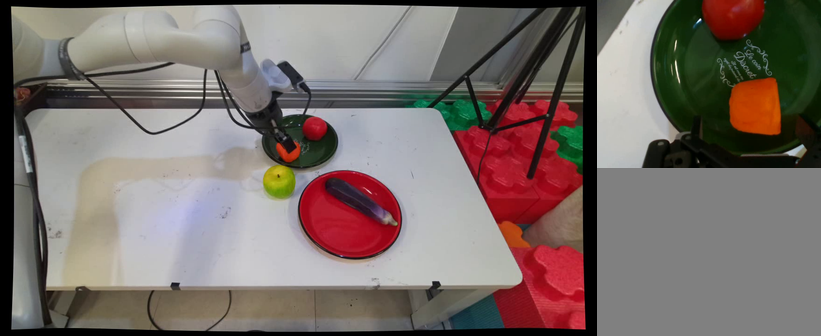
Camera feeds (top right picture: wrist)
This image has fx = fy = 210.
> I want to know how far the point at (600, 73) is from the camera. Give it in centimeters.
about 30.6cm
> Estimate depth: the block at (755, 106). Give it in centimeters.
about 20.9cm
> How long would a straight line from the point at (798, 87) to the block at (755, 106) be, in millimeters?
about 76mm
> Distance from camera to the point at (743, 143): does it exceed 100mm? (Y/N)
Y
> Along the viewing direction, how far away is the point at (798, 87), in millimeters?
about 252mm
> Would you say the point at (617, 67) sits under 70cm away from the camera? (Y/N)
Y
